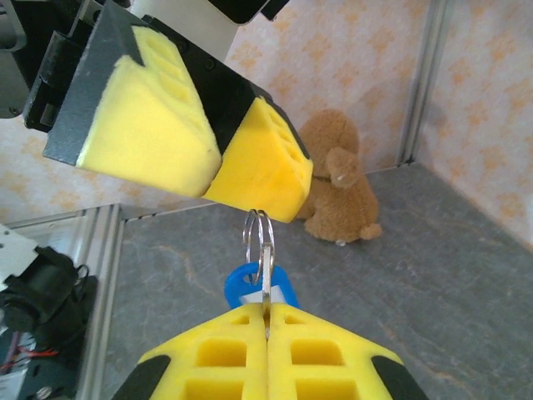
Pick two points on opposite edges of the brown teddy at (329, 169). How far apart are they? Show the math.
True size ~ 23.6 cm
Edges: (318, 112), (343, 243)
Size in the image = sqrt((343 - 318)**2 + (243 - 112)**2) = 133 px
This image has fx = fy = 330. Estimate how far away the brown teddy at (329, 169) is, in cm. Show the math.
Distance = focal length * true size / size in the image = 330 * 23.6 / 133 = 58.6 cm
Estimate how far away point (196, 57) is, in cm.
14.9
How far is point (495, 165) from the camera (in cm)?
62.4
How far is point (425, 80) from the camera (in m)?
0.731
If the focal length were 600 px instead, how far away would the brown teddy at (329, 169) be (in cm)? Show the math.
Distance = focal length * true size / size in the image = 600 * 23.6 / 133 = 106.5 cm
